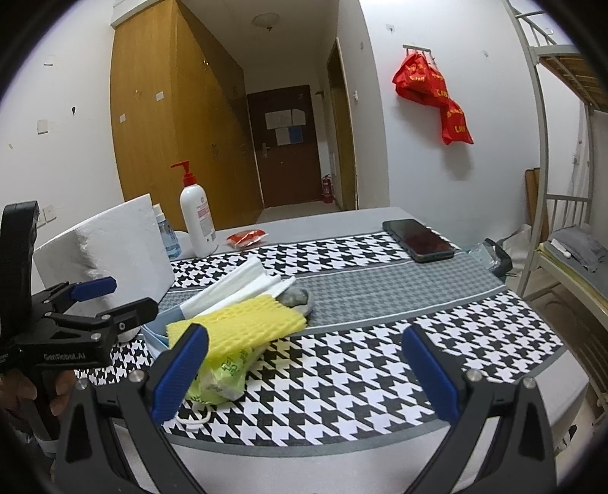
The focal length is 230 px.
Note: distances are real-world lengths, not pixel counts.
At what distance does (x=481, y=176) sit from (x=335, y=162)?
2083mm

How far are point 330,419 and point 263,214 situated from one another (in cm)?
363.5

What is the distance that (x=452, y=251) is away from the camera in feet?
1.028

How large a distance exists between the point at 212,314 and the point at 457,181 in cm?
160.0

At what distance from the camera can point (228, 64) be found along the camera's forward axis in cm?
214.9

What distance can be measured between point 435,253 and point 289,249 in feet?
0.823

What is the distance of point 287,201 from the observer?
392.5cm

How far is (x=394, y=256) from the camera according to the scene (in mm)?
348

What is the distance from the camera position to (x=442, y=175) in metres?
1.219

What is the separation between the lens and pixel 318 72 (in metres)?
2.801

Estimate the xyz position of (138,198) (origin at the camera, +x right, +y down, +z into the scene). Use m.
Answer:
(-0.261, -0.094, 0.290)

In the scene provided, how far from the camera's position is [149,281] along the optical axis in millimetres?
301

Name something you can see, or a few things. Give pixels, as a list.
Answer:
- loose yellow net (243,323)

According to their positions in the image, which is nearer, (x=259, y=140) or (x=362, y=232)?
(x=362, y=232)

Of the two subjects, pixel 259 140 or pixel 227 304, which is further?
pixel 259 140

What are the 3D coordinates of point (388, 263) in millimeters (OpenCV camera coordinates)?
(125, 7, 330)

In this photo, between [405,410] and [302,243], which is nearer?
[405,410]

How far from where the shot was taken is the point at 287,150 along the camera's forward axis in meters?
3.543
